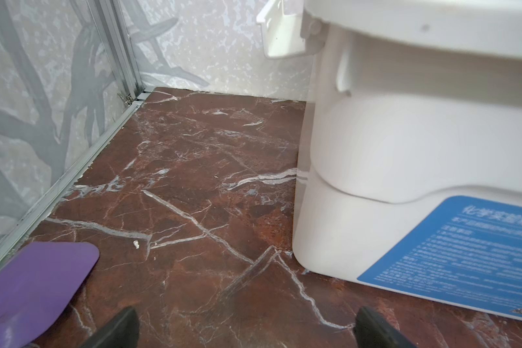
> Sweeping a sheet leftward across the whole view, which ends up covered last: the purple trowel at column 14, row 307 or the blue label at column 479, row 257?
the purple trowel
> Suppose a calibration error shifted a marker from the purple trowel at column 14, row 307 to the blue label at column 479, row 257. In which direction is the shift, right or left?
right
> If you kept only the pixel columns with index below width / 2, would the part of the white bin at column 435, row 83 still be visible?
no
